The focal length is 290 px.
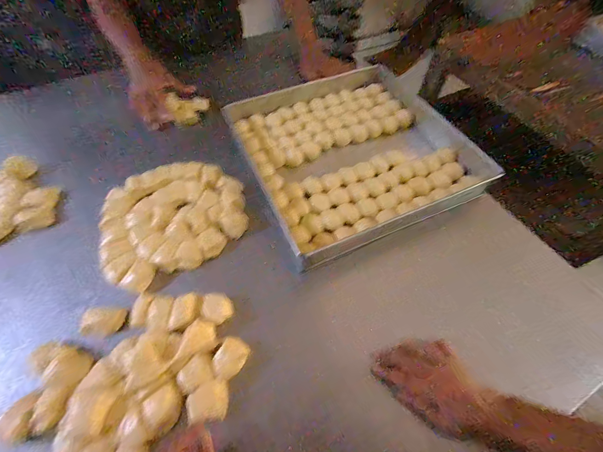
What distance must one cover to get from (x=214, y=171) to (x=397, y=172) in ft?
1.225

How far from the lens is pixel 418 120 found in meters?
0.649

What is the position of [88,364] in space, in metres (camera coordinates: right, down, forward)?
(-0.298, 0.193, 0.401)

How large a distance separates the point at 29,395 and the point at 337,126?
0.681m

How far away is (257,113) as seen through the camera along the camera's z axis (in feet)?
2.221

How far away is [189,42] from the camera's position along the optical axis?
67.9 centimetres

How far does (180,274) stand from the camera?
0.465m

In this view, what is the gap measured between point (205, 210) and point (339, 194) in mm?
252

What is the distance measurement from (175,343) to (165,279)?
0.108 metres

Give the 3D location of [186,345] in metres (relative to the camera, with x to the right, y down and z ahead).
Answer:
(-0.162, 0.169, 0.405)

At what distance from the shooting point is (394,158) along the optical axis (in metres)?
0.601

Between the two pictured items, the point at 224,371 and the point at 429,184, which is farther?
the point at 429,184

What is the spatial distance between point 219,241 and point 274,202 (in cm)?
11.9

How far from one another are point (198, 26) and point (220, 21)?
5.6 centimetres

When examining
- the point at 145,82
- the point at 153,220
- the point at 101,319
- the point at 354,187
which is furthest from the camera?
the point at 145,82

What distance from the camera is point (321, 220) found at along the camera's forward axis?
0.522m

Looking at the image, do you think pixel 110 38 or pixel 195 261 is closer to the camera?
pixel 195 261

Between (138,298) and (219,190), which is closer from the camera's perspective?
(138,298)

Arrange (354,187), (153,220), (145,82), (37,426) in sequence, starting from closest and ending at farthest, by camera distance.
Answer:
(37,426)
(153,220)
(354,187)
(145,82)

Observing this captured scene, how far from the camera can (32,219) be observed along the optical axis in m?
0.543

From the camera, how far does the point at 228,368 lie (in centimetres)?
38.9

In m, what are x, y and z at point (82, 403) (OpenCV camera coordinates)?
(-0.267, 0.217, 0.350)

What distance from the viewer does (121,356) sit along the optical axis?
388 millimetres
